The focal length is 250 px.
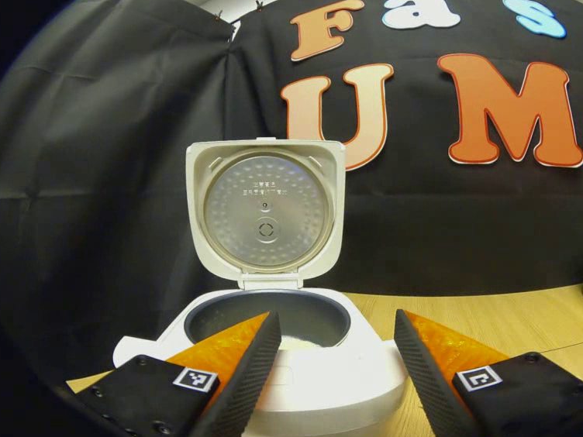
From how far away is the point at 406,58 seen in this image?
454 mm

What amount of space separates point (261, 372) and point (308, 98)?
2.374 feet

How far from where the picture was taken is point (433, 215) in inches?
19.85

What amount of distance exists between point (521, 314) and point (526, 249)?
0.190 metres

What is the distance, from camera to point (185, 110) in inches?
29.49

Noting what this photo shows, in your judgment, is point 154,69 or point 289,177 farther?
point 154,69

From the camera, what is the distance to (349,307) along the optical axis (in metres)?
0.309

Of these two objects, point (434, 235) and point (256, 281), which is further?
point (434, 235)

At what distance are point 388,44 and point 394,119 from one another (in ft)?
0.912

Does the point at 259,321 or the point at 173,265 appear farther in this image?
the point at 173,265

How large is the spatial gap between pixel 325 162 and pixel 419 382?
0.340 m

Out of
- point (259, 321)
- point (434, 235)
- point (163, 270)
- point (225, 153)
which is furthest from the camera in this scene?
point (163, 270)

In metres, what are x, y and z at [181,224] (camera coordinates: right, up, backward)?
(-0.352, -0.024, -0.733)

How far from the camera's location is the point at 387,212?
56.0 centimetres

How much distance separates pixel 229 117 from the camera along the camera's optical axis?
2.866 feet

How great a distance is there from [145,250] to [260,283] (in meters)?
0.442

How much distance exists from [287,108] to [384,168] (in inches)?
14.84

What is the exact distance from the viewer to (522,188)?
367 millimetres

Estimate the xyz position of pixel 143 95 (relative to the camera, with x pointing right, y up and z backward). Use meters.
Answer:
(-0.500, 0.426, -0.600)

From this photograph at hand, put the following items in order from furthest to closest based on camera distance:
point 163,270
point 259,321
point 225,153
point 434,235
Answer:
1. point 163,270
2. point 434,235
3. point 225,153
4. point 259,321

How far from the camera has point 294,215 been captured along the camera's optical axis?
0.391 meters

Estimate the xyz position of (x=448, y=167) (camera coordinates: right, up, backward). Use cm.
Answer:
(34.0, 12.6, -45.4)

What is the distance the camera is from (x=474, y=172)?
42.2 centimetres
